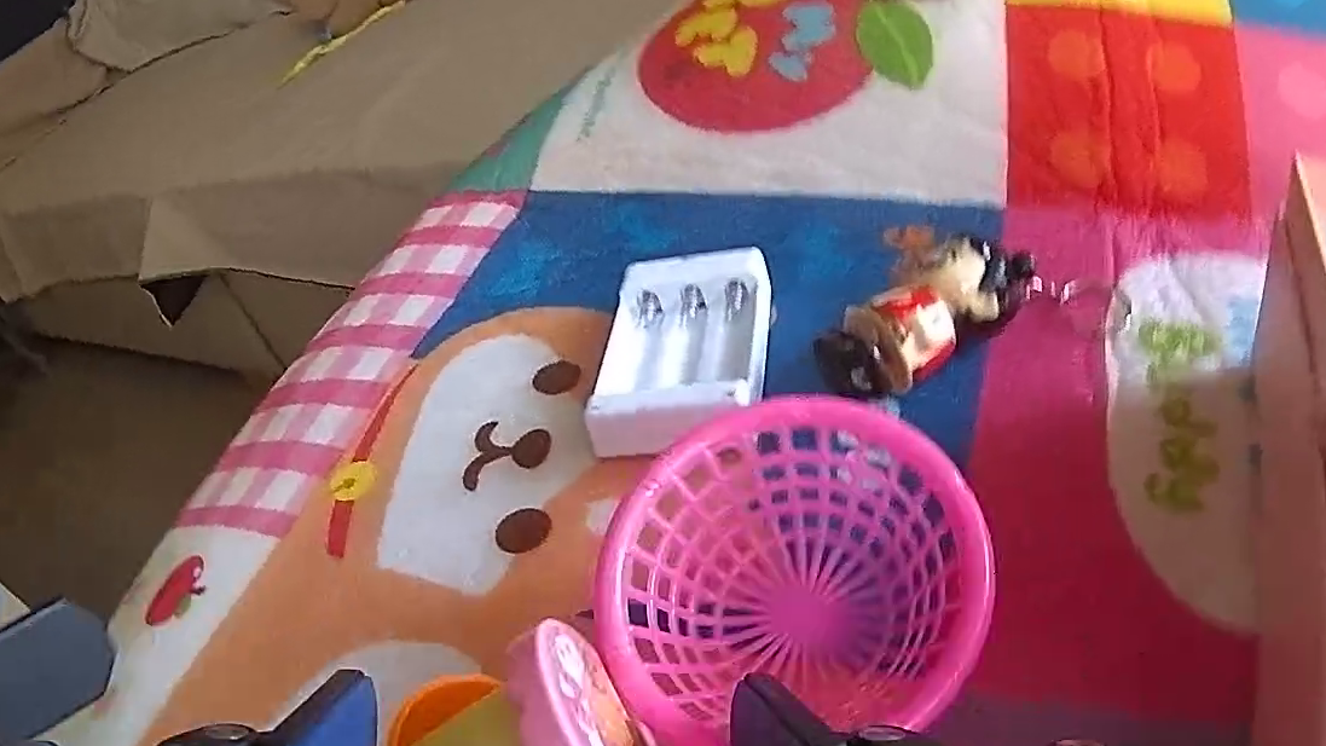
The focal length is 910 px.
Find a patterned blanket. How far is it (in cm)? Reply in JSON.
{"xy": [1131, 67], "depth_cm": 26.7}
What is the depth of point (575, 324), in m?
0.319
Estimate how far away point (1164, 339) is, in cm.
22.2
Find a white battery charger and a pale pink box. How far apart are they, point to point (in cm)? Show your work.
White battery charger: pixel (685, 352), depth ≈ 27.3 cm
Pale pink box: pixel (1314, 503), depth ≈ 12.5 cm
Gap across the image ≈ 11.1 cm
Depth gap = 27.3 − 12.5 = 14.8 cm
Distance = √(gap across the image² + depth gap²) = √(11.1² + 14.8²) = 18.5 cm
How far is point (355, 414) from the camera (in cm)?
32.0
